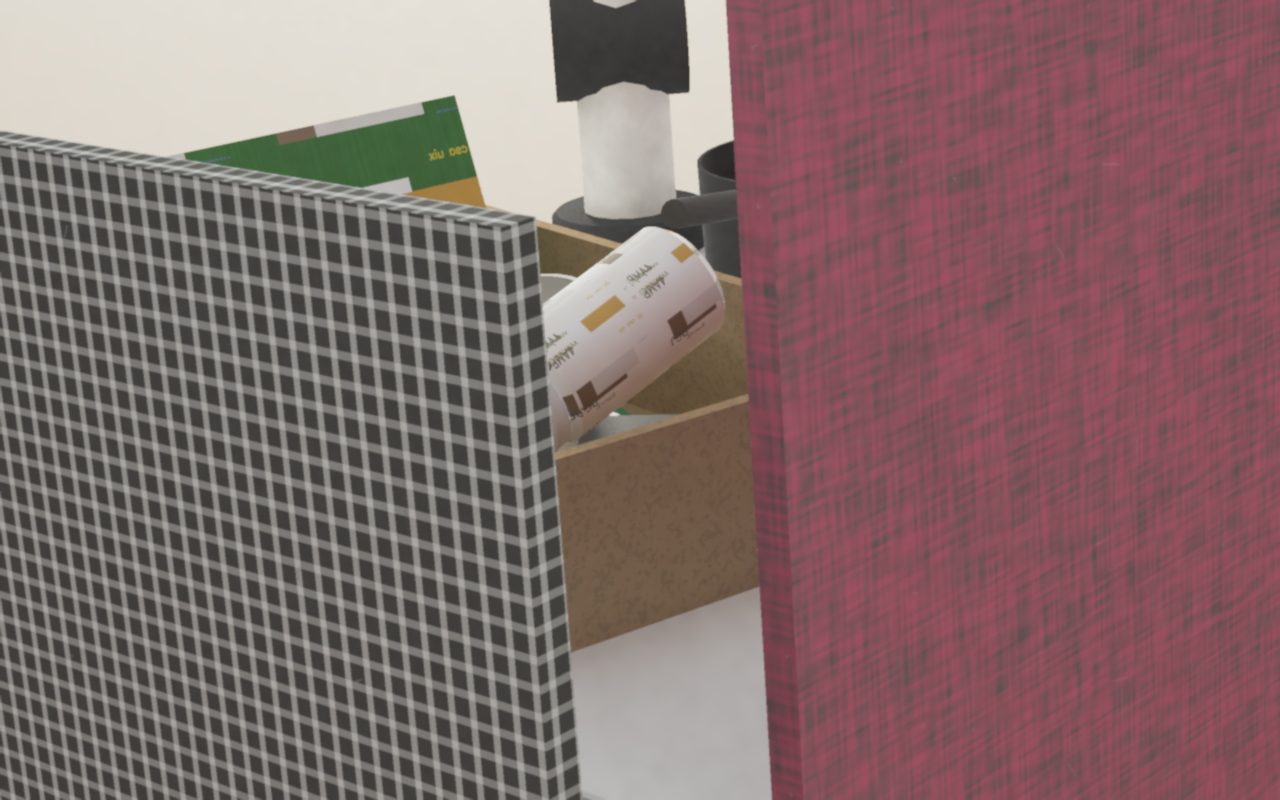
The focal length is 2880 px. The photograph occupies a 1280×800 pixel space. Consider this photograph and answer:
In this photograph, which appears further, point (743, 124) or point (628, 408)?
point (628, 408)

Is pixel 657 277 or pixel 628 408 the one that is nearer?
pixel 657 277

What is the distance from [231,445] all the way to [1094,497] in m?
0.486

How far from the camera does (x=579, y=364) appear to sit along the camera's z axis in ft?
5.737

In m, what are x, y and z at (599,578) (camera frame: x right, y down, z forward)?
(-0.024, 0.105, 1.689)

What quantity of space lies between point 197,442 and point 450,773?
199 millimetres

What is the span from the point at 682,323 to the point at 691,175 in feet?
10.070

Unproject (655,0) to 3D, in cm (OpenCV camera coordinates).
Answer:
(1.3, -33.8, 244.2)

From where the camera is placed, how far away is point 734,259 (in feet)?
7.527

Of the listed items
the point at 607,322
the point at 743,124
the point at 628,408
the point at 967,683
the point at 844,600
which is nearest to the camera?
the point at 743,124

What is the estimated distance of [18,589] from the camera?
1478 millimetres

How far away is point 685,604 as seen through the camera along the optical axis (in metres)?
1.733

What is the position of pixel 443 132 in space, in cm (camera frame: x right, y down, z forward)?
(-14.4, -19.6, 210.8)

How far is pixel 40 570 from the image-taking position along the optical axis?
146.0cm

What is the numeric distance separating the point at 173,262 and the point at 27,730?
324 mm

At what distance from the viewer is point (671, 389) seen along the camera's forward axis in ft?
6.774

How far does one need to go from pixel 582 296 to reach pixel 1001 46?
43.2 cm

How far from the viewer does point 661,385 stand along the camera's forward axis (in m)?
2.074

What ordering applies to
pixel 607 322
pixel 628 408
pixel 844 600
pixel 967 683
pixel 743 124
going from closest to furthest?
pixel 743 124, pixel 844 600, pixel 967 683, pixel 607 322, pixel 628 408

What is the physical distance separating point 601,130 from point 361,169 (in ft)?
1.471

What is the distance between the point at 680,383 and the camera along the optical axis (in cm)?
205.4

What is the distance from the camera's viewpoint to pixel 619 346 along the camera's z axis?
5.780ft
